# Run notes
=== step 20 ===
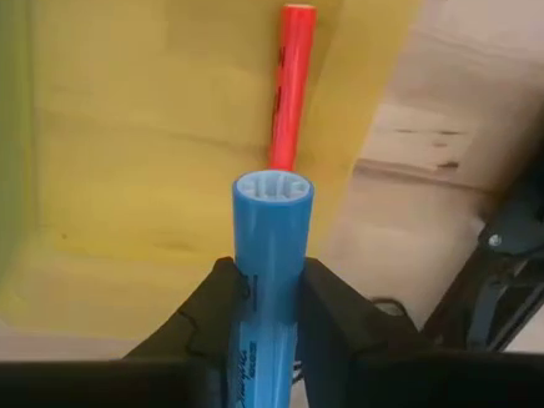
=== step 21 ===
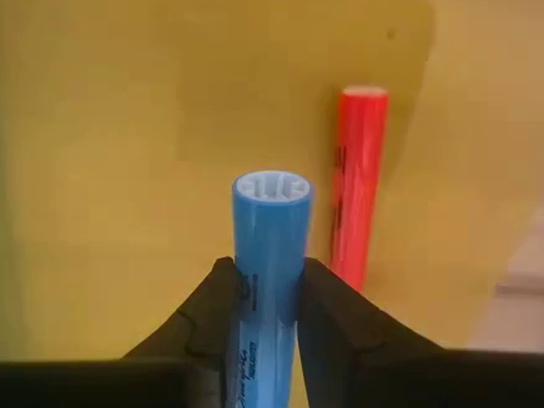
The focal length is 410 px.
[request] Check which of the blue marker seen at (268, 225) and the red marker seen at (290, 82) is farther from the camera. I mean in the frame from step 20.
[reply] red marker
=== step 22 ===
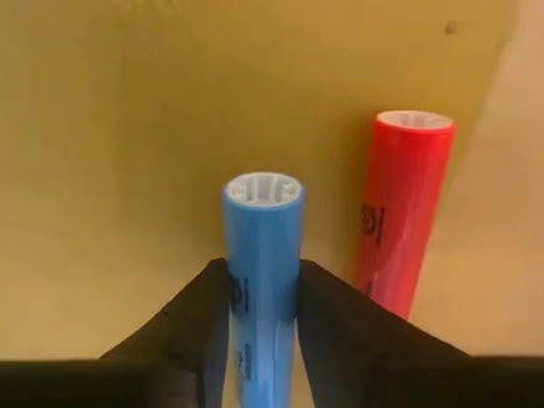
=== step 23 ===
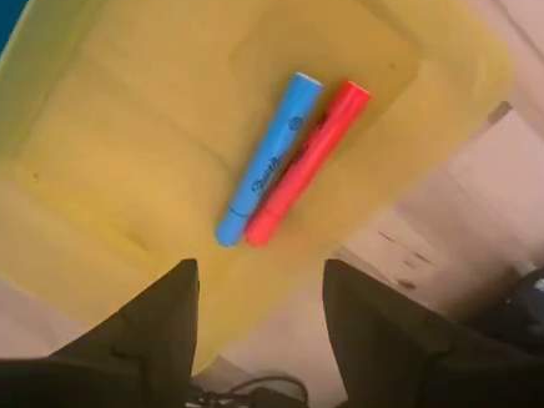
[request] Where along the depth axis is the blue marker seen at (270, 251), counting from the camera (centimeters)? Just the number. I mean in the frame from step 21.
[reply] 9.1
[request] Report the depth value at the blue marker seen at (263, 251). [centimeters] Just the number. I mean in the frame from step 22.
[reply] 8.9
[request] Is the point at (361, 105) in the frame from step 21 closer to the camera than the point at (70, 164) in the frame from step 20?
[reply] Yes.
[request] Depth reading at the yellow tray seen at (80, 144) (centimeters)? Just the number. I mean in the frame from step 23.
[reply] 25.2
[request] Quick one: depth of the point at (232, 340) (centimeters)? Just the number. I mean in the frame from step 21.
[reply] 7.7
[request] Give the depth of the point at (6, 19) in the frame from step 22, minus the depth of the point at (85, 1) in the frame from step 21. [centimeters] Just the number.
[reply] -6.0
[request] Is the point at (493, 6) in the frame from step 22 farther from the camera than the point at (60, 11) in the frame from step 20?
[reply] No.
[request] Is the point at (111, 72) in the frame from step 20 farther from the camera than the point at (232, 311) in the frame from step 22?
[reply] Yes.
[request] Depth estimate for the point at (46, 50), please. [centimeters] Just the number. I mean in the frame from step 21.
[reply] 14.5
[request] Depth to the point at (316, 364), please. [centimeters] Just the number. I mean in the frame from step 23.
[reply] 34.8
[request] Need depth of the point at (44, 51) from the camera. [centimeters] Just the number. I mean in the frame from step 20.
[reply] 21.4
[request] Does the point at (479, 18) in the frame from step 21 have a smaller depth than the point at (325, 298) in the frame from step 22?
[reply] No.
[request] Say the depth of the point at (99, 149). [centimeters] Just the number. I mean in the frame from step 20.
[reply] 25.0
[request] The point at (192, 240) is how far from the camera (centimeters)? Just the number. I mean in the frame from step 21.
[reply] 18.8
